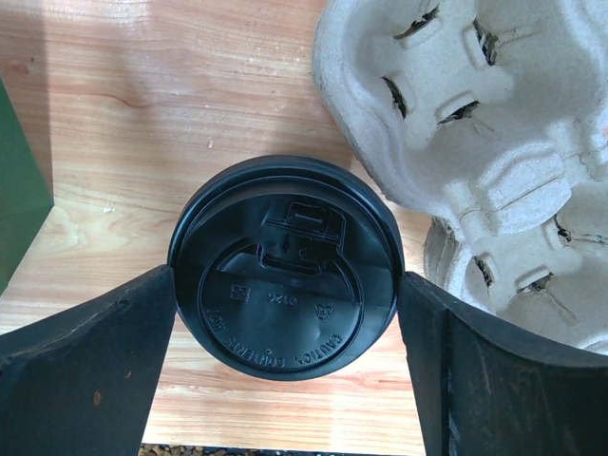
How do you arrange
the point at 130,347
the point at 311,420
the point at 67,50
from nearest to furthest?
the point at 130,347, the point at 67,50, the point at 311,420

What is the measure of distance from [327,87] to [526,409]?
11.8 cm

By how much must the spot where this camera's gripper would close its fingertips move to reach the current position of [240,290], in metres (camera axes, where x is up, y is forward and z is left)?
(-0.004, -0.008, 0.015)

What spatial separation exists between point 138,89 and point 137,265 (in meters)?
0.105

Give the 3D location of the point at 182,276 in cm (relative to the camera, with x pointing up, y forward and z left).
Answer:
(-1.7, 14.3, 4.3)

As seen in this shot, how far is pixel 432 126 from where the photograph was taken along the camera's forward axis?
196 mm

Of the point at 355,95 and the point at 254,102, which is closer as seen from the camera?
the point at 355,95

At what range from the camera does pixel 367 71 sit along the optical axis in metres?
0.173

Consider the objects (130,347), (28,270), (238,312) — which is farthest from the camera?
(28,270)

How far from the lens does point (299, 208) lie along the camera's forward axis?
0.441 ft

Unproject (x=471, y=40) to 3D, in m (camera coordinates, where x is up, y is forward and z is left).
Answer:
(0.084, 0.181, -0.075)

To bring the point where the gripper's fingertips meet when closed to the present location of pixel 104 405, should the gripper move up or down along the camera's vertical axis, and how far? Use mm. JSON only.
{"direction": "down", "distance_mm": 25}

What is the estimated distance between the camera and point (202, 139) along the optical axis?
0.226 meters

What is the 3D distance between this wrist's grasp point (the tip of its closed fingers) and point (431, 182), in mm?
76

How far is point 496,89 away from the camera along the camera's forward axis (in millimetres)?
191

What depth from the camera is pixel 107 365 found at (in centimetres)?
9.8

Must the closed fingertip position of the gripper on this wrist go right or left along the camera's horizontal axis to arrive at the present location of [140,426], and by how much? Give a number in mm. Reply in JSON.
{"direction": "left", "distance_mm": 41}

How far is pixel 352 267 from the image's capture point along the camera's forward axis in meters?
0.139

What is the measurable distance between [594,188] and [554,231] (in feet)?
0.127

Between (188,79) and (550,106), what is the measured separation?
17.4 cm

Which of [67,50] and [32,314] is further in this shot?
[32,314]

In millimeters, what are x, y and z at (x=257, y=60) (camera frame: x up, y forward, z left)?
(88, 212, 24)

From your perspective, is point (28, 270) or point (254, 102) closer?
point (254, 102)

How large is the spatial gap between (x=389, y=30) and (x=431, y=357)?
0.452 feet

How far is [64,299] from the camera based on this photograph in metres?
0.260

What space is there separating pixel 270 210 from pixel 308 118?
107 mm

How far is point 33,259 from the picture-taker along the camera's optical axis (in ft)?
0.815
